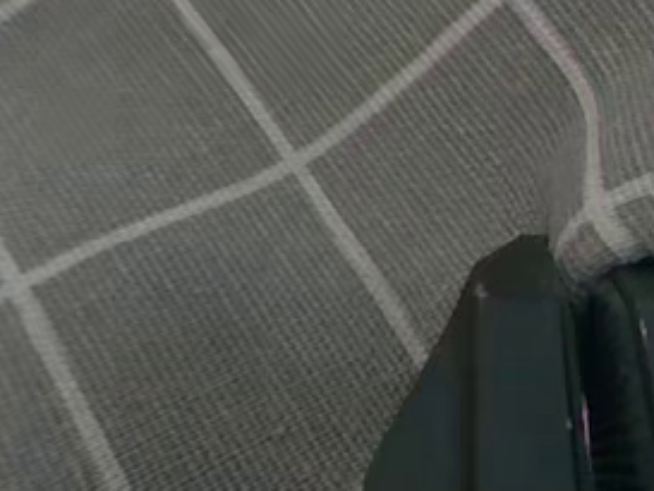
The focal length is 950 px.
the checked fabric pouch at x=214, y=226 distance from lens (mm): 122
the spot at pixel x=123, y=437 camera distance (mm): 110
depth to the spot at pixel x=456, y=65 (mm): 115
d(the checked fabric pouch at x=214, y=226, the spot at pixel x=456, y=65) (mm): 36
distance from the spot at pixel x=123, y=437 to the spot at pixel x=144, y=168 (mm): 38
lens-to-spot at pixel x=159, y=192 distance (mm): 128
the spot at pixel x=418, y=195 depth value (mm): 113
